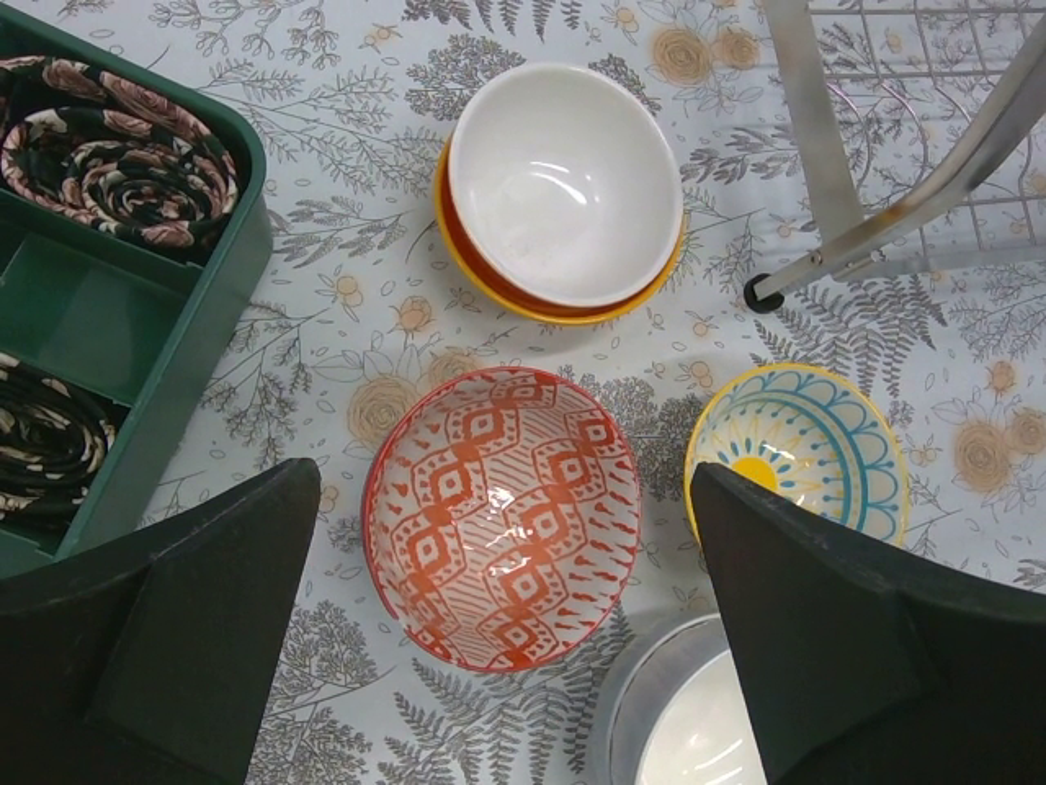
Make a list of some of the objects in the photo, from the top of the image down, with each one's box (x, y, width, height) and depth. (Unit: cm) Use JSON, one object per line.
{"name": "metal wire rack", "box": [767, 0, 279, 278], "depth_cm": 42.3}
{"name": "green plastic box", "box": [0, 5, 273, 574], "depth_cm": 31.3}
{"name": "rolled floral cloth", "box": [0, 56, 239, 199], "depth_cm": 27.6}
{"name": "white bowl", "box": [449, 64, 234, 243], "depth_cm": 33.9}
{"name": "orange bowl", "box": [435, 141, 250, 184], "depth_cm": 30.1}
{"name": "rolled floral cloth", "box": [0, 353, 116, 177], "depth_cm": 27.2}
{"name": "yellow and blue bowl", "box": [685, 365, 224, 178], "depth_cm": 35.3}
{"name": "red patterned bowl", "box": [361, 368, 280, 304], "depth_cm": 29.5}
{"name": "gray bowl", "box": [588, 613, 141, 172], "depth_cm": 25.6}

